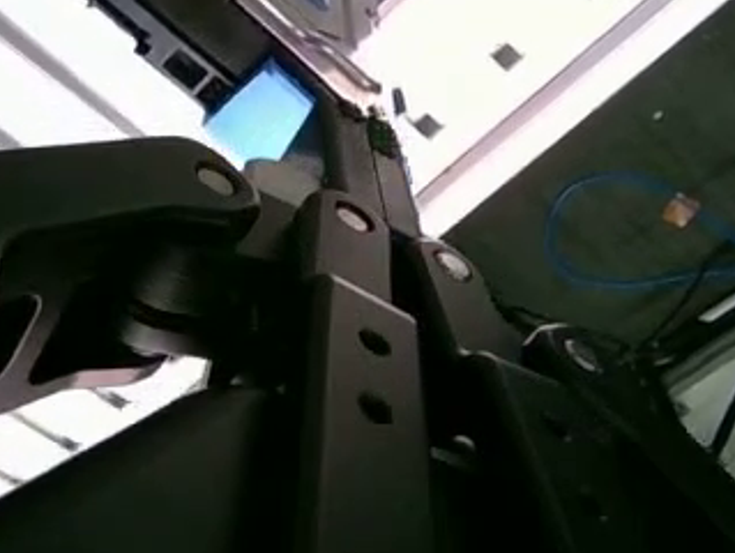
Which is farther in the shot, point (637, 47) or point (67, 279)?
point (637, 47)

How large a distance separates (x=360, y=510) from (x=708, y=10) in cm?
31.1

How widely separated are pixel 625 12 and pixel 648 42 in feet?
0.050

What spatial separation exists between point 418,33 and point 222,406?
10.62 inches

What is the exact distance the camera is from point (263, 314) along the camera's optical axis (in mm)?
111

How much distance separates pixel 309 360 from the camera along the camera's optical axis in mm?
89

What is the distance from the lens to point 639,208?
1.332 m

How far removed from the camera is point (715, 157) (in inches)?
50.75

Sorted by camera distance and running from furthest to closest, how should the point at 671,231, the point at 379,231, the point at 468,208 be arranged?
the point at 671,231 > the point at 468,208 > the point at 379,231

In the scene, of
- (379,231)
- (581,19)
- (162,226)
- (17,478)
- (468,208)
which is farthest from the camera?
(17,478)

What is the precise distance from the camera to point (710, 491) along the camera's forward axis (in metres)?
0.107

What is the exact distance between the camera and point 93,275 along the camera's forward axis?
10.2cm

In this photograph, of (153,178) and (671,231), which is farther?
(671,231)

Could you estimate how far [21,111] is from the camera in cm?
34.2

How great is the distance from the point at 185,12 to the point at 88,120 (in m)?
0.194

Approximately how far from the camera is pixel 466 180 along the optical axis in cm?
37.2

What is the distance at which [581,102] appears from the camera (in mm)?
355

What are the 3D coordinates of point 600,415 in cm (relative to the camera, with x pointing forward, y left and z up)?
(11.4, -2.8, -1.7)

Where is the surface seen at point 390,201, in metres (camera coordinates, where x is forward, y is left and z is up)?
(0.140, -0.003, 0.012)

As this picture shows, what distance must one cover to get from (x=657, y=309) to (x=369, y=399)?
1.423m

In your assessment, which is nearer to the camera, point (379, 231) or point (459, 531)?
point (459, 531)

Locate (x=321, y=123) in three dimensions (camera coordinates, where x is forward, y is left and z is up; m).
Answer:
(0.153, 0.008, 0.026)
